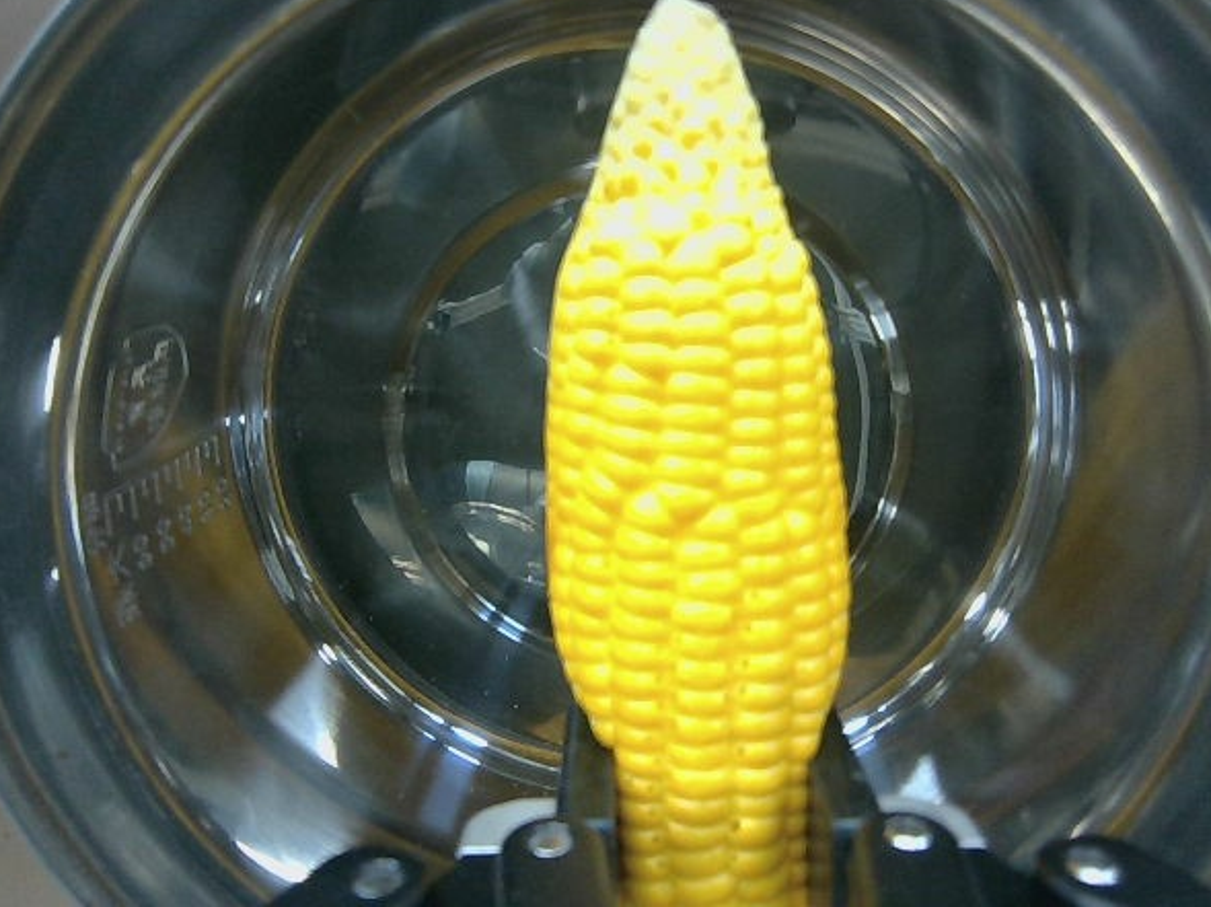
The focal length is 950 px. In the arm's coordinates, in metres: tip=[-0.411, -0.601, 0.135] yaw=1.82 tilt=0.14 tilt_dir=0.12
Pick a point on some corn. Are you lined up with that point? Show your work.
Corn: at (693, 469)
Going straight down, the gripper lands at: (697, 758)
Offset right in the image: about -0.003 m
Offset up in the image: about 0.057 m
Image right, in the arm's axes = (cos(yaw), sin(yaw)) = (cos(1.82), sin(1.82)) = (-0.247, 0.969)
Image up, in the arm's axes = (-sin(yaw), cos(yaw)) = (-0.969, -0.247)
Move = offset right * image right + offset up * image up = -0.003 * (-0.247, 0.969) + 0.057 * (-0.969, -0.247) = (-0.054, -0.017) m
New position = tip + move = (-0.411, -0.601) + (-0.054, -0.017) = (-0.465, -0.618) m
Length of the move = sqrt((-0.054)^2 + (-0.017)^2) = 0.057 m
Lined up (within 0.02 m)? 0.057 >= 0.02, so no
